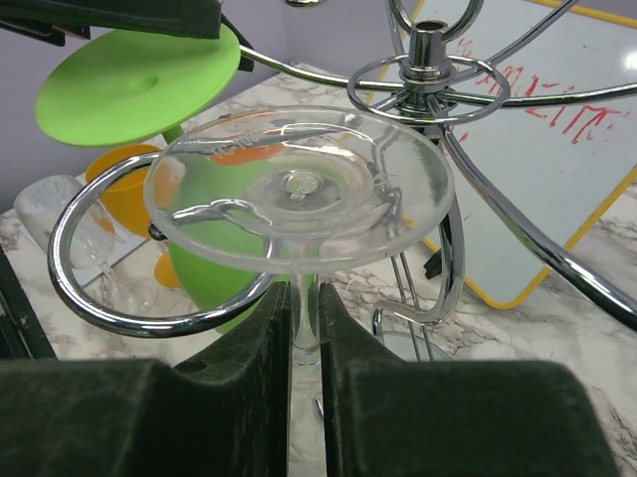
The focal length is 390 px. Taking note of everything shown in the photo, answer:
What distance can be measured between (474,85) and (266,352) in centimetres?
45.8

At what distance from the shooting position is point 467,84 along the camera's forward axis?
454 mm

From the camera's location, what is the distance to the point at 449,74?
0.423ft

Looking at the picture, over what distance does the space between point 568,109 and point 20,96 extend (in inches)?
30.55

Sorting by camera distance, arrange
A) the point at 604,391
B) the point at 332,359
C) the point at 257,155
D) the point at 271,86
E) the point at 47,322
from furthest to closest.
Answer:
the point at 271,86
the point at 47,322
the point at 604,391
the point at 257,155
the point at 332,359

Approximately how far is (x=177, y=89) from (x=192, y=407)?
0.114 meters

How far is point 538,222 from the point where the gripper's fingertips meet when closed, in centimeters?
32.0

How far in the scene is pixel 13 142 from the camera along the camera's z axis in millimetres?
647

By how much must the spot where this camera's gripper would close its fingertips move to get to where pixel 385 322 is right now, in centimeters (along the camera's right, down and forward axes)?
(7.8, 7.1, 28.8)

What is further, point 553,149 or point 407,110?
point 553,149

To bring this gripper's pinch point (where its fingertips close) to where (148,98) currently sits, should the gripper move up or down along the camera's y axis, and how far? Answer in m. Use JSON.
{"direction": "up", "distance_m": 0.067}

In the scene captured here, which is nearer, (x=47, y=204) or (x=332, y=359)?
(x=332, y=359)

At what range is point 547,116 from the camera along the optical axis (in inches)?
14.99

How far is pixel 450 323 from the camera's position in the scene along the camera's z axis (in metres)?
0.428

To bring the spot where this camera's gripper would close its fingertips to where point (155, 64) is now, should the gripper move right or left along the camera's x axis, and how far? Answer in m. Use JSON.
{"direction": "left", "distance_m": 0.054}

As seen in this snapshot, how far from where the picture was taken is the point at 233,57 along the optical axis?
135 millimetres

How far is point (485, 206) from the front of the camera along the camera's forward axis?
423 millimetres

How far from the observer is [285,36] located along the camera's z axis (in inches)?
36.81

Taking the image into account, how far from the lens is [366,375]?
33mm

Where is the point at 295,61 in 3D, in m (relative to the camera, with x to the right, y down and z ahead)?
(-0.066, -0.448, 0.963)

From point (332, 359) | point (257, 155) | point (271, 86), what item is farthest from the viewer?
point (271, 86)

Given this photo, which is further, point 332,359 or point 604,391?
point 604,391

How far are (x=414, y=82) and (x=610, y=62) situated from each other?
1.086 ft

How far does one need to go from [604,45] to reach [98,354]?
60.9 centimetres

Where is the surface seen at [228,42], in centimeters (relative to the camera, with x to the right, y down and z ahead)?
(-3.4, -7.2, 14.1)

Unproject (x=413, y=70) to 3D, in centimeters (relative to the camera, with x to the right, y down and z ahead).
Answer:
(3.1, -5.8, 13.1)

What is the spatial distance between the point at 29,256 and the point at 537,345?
0.683 meters
